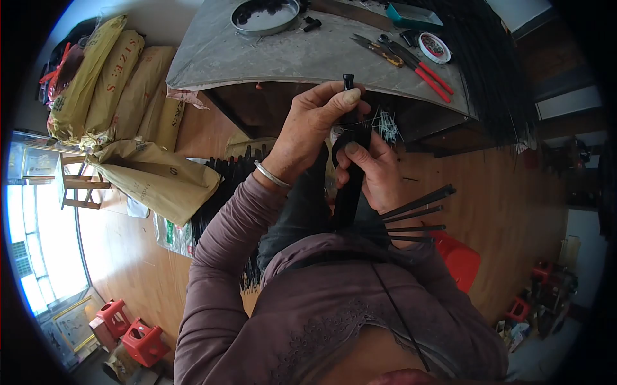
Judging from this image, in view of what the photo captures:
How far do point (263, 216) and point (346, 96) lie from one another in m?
0.176

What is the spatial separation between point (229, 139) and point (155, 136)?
485 millimetres

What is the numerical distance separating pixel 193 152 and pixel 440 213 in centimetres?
170.8

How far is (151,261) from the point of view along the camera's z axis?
1101mm

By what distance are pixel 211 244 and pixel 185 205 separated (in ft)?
2.475

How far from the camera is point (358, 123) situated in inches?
9.36

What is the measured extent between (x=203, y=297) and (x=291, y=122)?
23.5 cm

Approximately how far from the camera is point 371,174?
0.244m

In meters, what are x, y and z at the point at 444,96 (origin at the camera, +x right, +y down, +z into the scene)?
(0.280, -0.200, 0.313)

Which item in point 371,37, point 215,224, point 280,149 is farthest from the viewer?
point 371,37

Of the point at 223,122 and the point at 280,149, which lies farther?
the point at 223,122

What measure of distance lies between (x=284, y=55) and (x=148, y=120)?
99.1cm

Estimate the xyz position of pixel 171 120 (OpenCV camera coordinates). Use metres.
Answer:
(-0.882, -0.442, 0.953)

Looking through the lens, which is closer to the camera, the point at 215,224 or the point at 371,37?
the point at 215,224

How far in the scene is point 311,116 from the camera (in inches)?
8.19

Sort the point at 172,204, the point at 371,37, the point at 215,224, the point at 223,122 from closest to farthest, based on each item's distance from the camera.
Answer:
the point at 215,224 < the point at 371,37 < the point at 172,204 < the point at 223,122

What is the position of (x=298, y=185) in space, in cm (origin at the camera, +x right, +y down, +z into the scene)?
(-3.1, -1.2, 46.0)

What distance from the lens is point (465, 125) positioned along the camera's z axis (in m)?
0.528

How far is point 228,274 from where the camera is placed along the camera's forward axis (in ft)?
0.826

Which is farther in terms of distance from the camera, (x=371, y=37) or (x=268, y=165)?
(x=371, y=37)

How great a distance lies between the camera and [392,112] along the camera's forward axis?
1095 millimetres

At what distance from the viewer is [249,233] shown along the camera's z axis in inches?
9.69

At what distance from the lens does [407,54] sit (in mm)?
308
